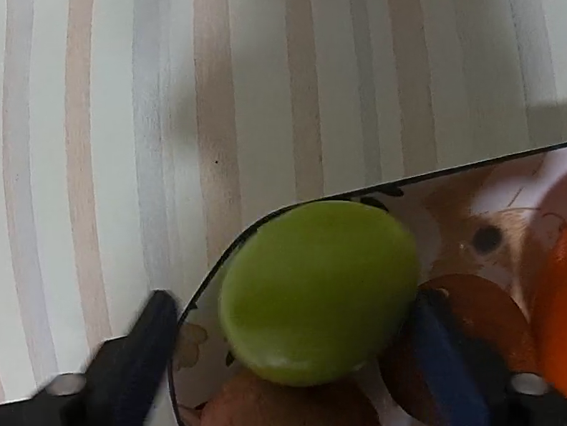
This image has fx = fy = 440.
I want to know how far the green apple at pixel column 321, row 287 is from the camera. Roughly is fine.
The depth is 11 cm.
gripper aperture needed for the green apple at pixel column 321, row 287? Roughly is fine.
6 cm wide.
